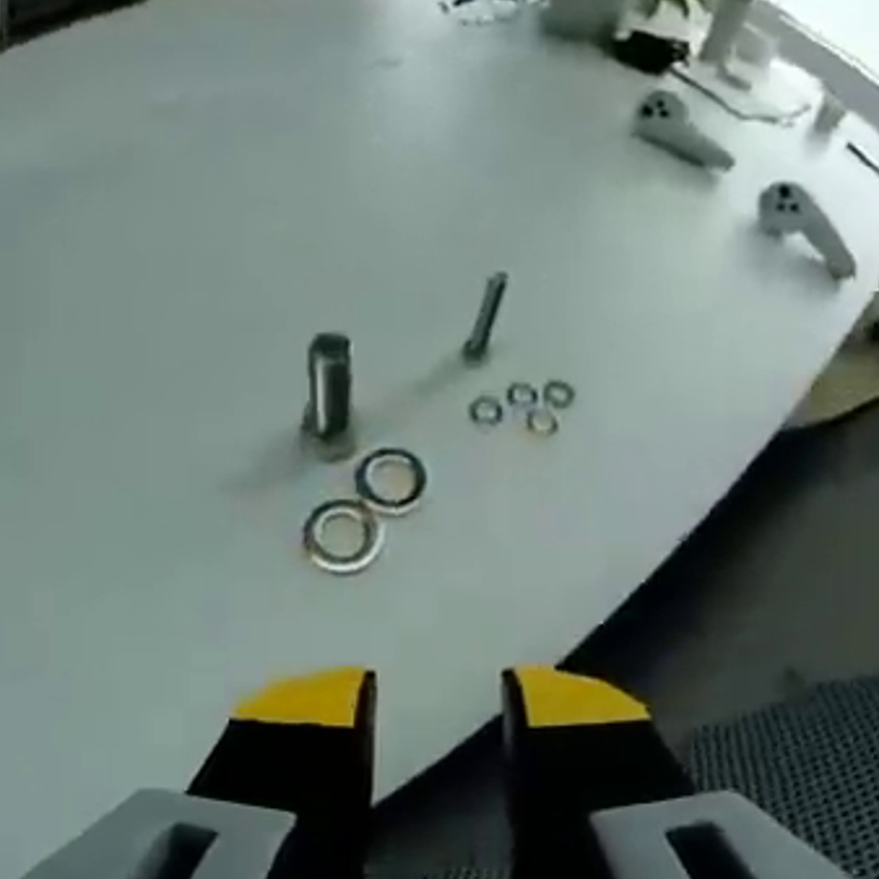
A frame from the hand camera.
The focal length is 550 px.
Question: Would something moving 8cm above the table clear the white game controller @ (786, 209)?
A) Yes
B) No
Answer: A

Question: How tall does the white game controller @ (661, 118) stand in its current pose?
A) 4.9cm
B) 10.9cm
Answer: A

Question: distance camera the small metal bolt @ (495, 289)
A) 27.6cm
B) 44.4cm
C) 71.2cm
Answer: A

